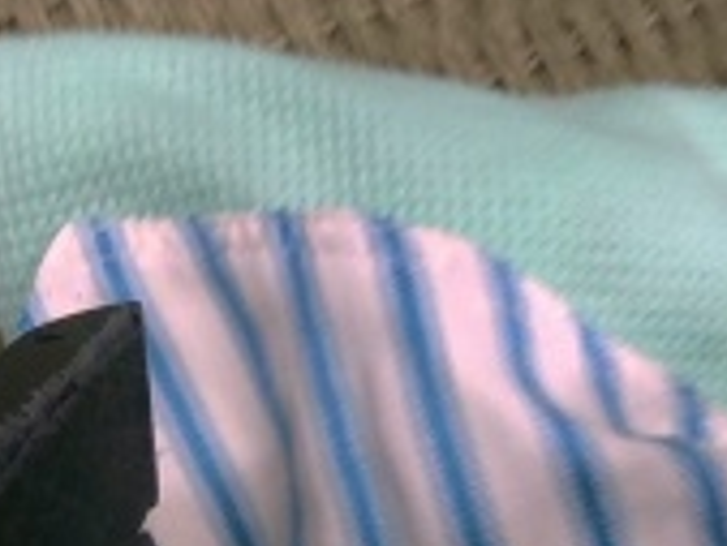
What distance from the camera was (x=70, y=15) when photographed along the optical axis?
194 millimetres

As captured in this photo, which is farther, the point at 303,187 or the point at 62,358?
the point at 303,187

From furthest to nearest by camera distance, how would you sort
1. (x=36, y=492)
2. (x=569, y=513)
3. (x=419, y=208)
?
(x=419, y=208) → (x=569, y=513) → (x=36, y=492)

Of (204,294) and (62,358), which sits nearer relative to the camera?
(62,358)

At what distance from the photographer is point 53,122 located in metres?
0.154

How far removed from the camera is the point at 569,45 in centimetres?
19.1

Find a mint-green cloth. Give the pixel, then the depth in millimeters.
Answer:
(432, 156), 154 millimeters

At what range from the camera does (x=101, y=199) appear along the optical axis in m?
0.148

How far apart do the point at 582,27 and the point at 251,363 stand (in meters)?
0.108

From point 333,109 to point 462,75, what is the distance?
0.043 m

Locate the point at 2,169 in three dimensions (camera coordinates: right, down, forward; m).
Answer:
(-0.057, -0.016, 0.152)

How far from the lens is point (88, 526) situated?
0.083 metres

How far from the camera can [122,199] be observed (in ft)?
0.486

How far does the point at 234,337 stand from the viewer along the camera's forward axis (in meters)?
0.129

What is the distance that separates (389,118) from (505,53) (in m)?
0.047

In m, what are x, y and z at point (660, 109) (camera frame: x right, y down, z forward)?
(0.056, -0.031, 0.172)

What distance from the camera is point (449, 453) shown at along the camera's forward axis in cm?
11.5

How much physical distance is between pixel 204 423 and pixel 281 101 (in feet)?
0.189
